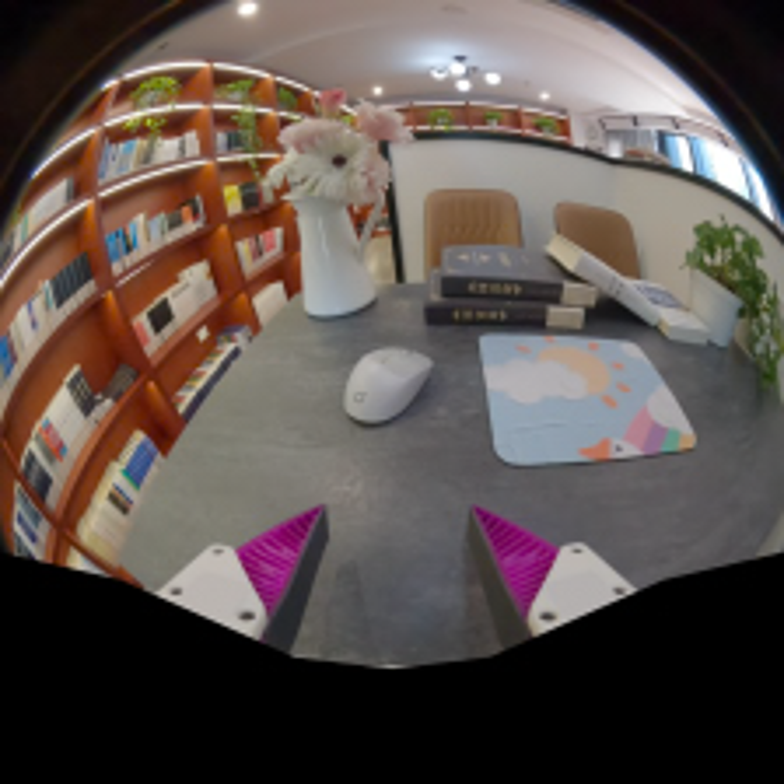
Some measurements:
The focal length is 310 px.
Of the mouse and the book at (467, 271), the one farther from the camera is the book.
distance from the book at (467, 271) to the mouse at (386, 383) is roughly 9 inches
